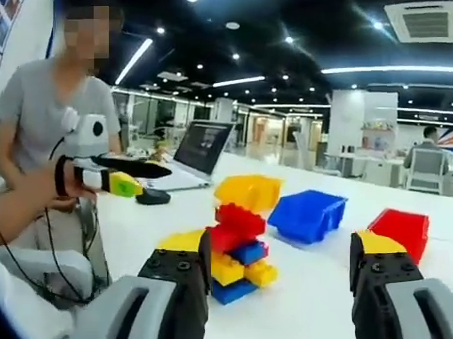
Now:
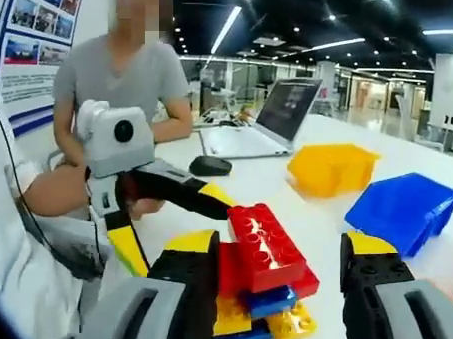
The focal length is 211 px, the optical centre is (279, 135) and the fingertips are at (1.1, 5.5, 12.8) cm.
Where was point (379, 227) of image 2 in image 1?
[292, 226]
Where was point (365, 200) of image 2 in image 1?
[280, 208]
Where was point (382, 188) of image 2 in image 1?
[289, 201]
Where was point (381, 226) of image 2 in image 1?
[293, 225]
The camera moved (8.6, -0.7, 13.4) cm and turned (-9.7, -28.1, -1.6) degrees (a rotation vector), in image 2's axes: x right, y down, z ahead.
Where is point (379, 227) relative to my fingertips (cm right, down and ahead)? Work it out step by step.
Same point in image 1: (292, 226)
Lens distortion: too large to triangulate
Depth by eye ≈ 23.6 cm
Right of the camera ≈ 13.1 cm
Down from the camera ≈ 12.1 cm
Offset = (right, down, depth) − fingertips = (13.1, 12.1, 23.6) − (1.1, 5.5, 12.8) = (12.0, 6.6, 10.8) cm
If I closed now, would that point be between the fingertips? no
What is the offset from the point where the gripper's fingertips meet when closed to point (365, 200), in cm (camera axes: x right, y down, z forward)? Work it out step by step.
Same point in image 1: (280, 208)
Lens distortion: too large to triangulate
Depth by eye ≈ 28.4 cm
Right of the camera ≈ 12.7 cm
Down from the camera ≈ 9.7 cm
Offset = (right, down, depth) − fingertips = (12.7, 9.7, 28.4) − (1.1, 5.5, 12.8) = (11.6, 4.2, 15.6) cm
If I closed now, would that point be between the fingertips? no
